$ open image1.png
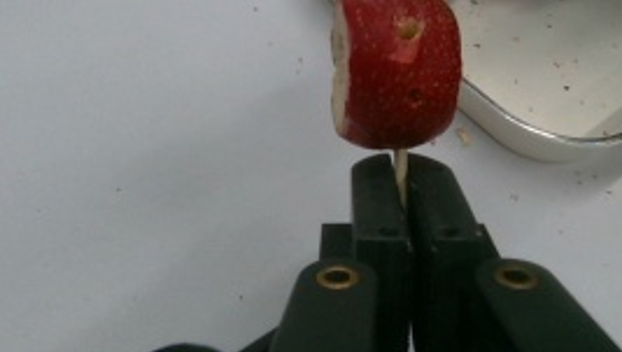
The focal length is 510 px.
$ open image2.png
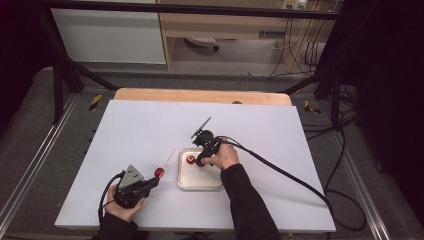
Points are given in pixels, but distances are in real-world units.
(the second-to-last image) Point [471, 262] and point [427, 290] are 0.8 cm apart.
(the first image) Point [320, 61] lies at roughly 18.6 cm from the camera.
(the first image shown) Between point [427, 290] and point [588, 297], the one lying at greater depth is point [588, 297].
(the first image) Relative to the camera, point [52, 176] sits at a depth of 15.6 cm.
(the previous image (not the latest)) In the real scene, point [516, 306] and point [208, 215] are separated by 10.4 cm, point to point.
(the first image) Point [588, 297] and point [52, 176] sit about 15.8 cm from each other.
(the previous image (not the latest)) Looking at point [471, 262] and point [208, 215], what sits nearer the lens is point [471, 262].
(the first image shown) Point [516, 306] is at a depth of 6.0 cm.
